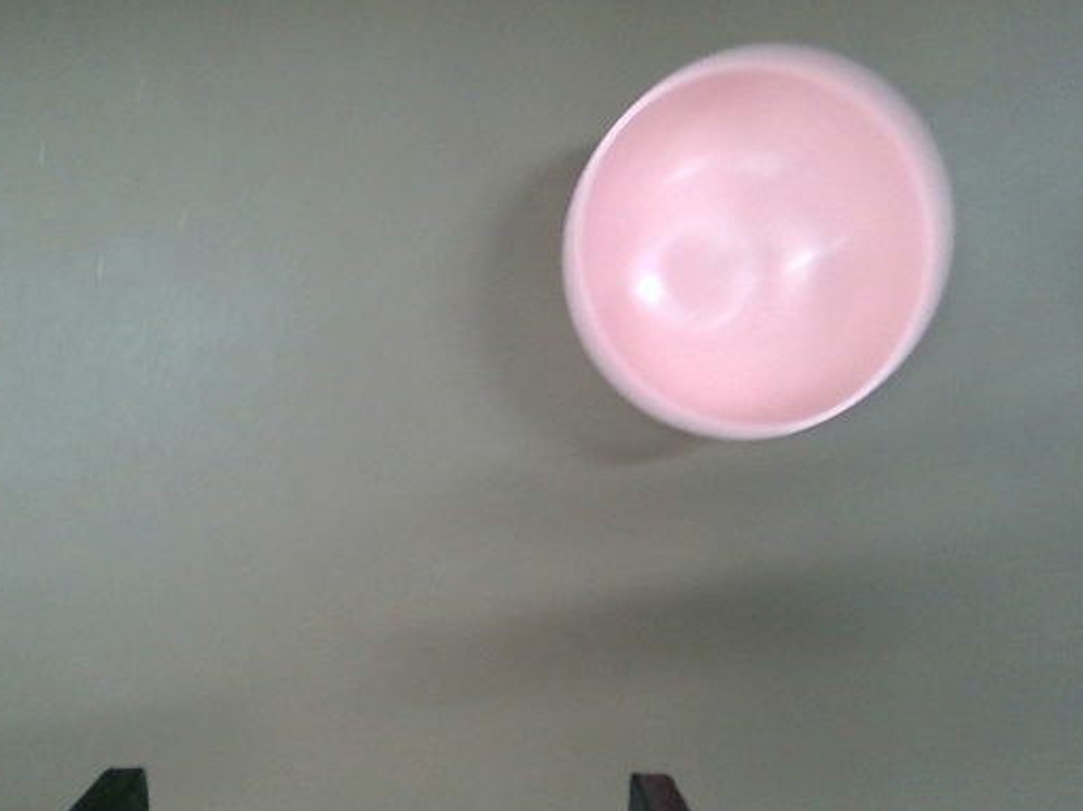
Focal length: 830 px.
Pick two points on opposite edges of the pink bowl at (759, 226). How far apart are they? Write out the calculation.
Real span ≈ 13.4 cm
Edges: (627, 111), (888, 372)
Span in pixels = √((888 - 627)² + (372 - 111)²) = 369 px
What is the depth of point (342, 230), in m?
0.354
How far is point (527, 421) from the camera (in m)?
0.361
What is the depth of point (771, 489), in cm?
36.1
